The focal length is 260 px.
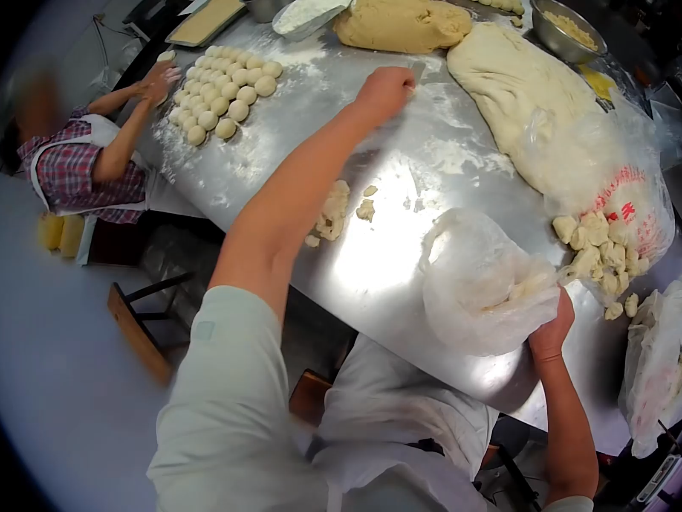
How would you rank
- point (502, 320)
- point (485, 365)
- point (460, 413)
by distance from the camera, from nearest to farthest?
point (502, 320), point (485, 365), point (460, 413)

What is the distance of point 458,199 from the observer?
1.287ft

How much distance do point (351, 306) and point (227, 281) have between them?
22.6cm

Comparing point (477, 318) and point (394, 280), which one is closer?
point (477, 318)

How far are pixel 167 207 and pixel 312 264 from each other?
656 millimetres

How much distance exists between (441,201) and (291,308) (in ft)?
3.704

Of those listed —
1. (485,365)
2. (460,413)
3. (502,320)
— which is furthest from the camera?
(460,413)

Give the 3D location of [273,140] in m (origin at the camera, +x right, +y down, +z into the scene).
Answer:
(-0.135, -0.223, 0.464)

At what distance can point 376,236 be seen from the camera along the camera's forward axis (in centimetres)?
41.4

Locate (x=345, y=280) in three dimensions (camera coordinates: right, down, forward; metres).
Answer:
(0.008, 0.038, 0.421)

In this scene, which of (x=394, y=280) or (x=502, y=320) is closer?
(x=502, y=320)

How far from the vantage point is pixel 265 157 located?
46.4 centimetres

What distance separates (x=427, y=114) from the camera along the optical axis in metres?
0.407

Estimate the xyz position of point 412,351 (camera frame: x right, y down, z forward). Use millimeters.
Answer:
(113, 155, 395)

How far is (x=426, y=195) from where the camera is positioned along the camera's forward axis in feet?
1.319

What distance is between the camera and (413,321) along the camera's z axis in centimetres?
39.7

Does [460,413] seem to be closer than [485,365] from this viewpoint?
No

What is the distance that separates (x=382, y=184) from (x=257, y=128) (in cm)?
28.7

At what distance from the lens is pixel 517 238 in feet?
1.193

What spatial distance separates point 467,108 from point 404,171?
0.620ft

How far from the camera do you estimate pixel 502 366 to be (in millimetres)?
358

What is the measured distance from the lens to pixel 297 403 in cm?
57.4

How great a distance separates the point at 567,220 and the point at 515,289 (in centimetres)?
17.3
